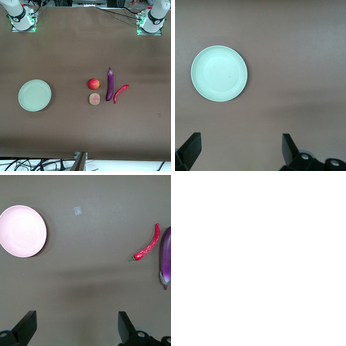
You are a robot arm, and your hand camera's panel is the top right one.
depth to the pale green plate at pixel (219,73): 56.9 cm
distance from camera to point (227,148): 63.0 cm
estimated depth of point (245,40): 56.3 cm
